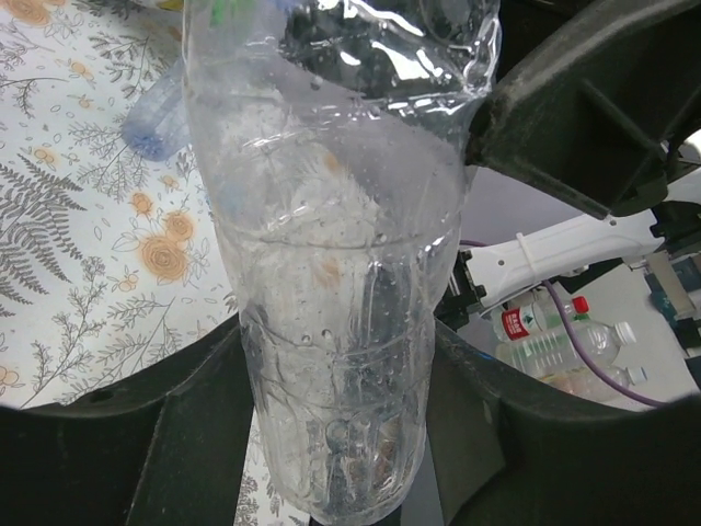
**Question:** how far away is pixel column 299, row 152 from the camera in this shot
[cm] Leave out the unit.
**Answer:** 8.8

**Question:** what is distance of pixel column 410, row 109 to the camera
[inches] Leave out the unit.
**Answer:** 3.3

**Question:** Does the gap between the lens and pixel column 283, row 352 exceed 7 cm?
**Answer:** Yes.

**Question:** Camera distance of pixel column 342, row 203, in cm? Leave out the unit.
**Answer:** 9.0

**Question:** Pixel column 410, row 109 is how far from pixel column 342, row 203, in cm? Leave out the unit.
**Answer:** 2.3

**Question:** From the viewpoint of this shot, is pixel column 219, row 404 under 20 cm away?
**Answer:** Yes.

